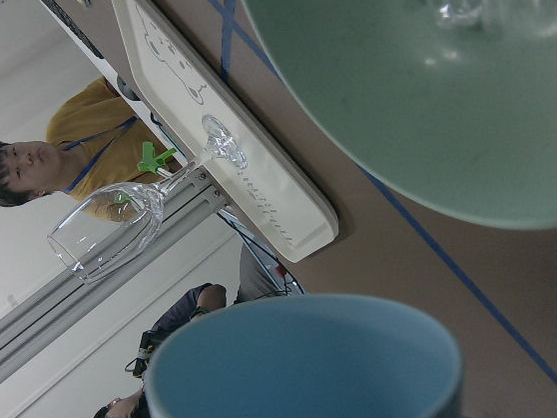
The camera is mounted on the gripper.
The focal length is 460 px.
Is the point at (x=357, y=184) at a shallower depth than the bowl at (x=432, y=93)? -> no
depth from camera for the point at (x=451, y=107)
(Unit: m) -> 0.167 metres
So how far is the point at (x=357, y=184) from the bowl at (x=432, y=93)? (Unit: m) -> 0.154 metres
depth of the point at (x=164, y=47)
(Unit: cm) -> 44.9 centimetres
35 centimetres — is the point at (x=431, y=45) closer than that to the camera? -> yes
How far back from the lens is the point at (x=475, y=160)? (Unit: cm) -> 15.6 centimetres
